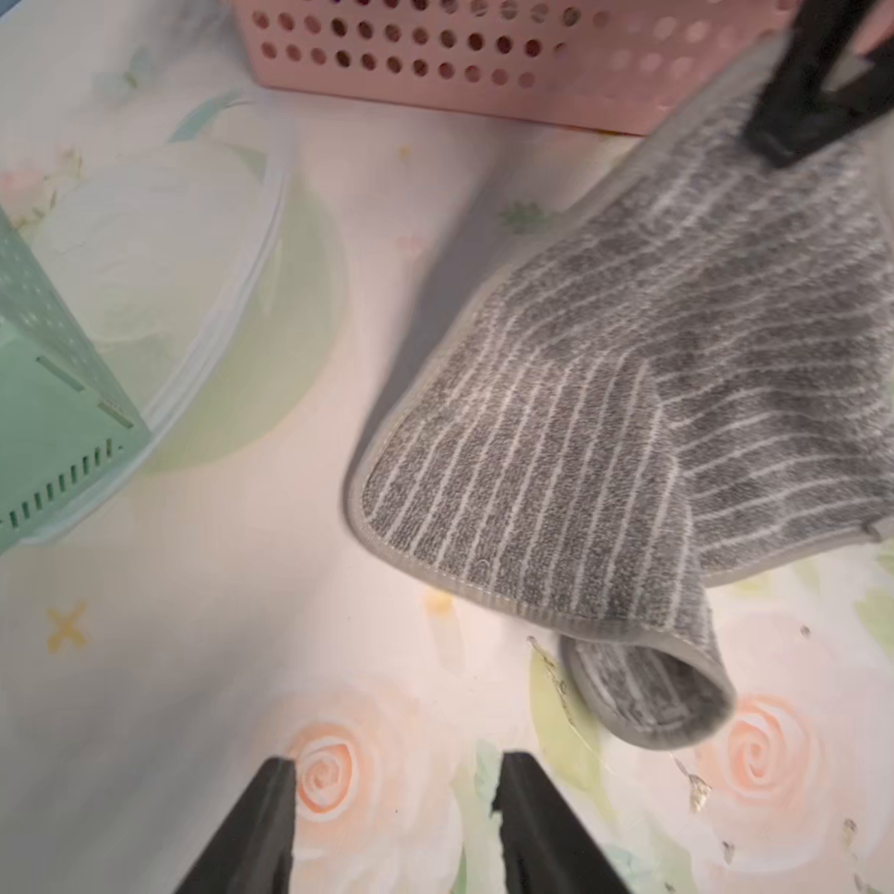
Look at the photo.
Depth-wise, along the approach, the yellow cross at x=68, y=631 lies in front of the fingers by 4.2 inches.
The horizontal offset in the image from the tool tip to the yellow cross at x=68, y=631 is 5.9 inches left.
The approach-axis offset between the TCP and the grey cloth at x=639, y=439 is 5.6 inches.
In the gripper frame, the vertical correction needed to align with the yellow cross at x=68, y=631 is 2.9 inches down.
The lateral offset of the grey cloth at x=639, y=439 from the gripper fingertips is 4.2 inches right.
